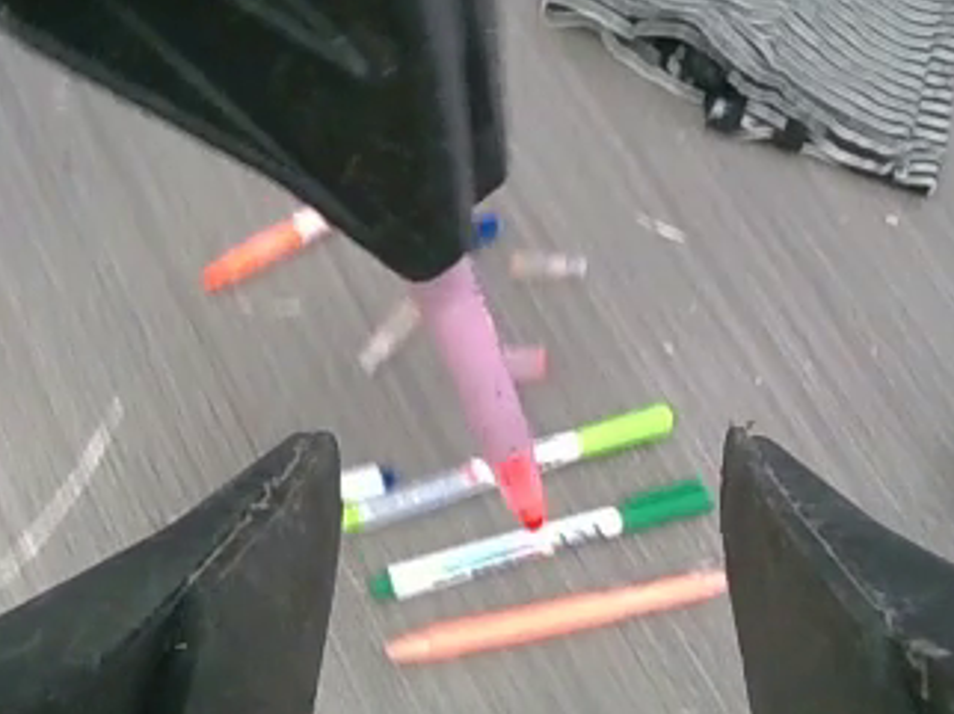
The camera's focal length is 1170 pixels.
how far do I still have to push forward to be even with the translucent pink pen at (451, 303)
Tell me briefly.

It's 43 mm.

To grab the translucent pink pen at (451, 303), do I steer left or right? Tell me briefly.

Left!

